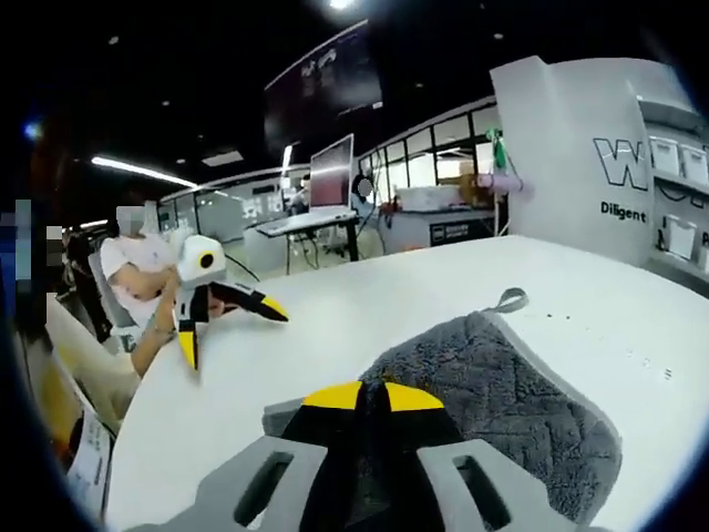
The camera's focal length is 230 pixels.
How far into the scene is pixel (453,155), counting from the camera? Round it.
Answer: ~3.6 meters
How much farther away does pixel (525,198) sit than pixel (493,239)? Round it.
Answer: ~1.2 meters
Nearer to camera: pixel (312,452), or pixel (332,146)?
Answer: pixel (312,452)
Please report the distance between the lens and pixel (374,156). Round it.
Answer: ~5.8 meters
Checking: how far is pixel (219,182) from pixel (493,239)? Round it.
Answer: ~7.0 meters
